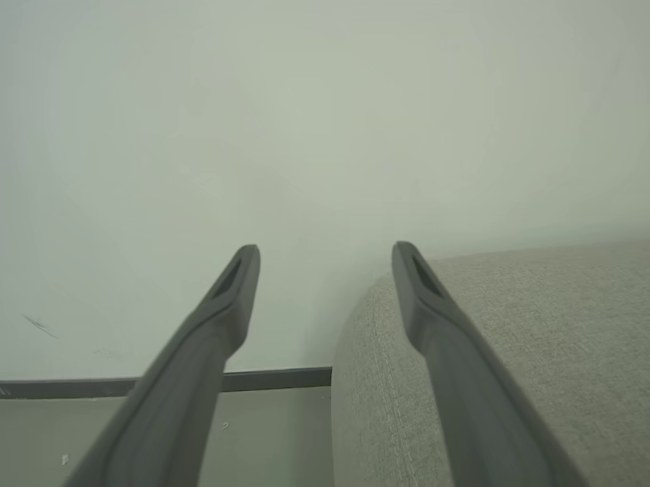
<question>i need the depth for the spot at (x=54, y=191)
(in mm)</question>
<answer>~376 mm.</answer>
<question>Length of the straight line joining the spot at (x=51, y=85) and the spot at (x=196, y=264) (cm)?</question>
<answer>~24.8 cm.</answer>
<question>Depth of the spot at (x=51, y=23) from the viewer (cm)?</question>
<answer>~28.9 cm.</answer>
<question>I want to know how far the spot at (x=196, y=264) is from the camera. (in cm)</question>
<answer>~44.0 cm.</answer>
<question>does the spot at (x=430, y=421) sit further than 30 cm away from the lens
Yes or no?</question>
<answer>No.</answer>
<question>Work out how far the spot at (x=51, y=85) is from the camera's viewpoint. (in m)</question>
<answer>~0.317 m.</answer>
